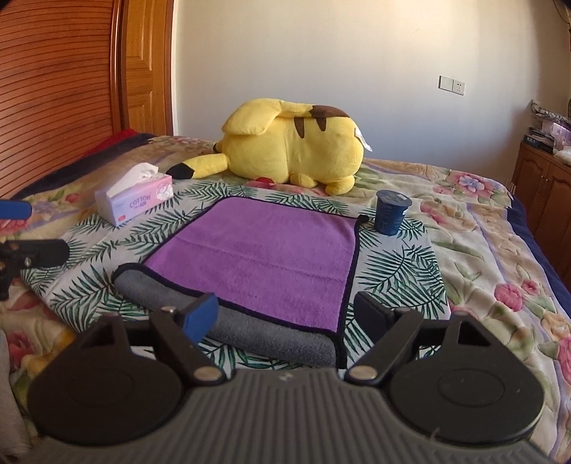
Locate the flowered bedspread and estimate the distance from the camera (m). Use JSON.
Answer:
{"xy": [481, 250], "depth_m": 0.461}

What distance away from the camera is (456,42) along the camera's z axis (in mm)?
1010

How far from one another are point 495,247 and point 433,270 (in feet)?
0.880

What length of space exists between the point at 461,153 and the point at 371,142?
604mm

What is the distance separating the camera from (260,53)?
4.637 ft

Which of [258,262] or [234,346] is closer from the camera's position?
[234,346]

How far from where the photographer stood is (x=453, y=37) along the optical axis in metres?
1.002

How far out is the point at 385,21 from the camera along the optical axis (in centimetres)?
109.6

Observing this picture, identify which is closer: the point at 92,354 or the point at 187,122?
the point at 92,354

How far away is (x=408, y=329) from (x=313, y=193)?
1.946 feet

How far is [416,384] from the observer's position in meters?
0.048

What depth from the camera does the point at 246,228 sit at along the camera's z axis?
0.444 metres

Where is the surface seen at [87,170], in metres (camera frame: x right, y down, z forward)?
(-0.618, -0.198, 0.633)

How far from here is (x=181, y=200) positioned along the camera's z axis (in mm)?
525

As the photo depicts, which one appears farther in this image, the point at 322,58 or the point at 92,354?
the point at 322,58

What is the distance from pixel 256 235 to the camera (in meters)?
0.428

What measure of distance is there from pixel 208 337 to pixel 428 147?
1.641m

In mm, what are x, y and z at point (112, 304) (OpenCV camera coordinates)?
(-220, 89, 273)
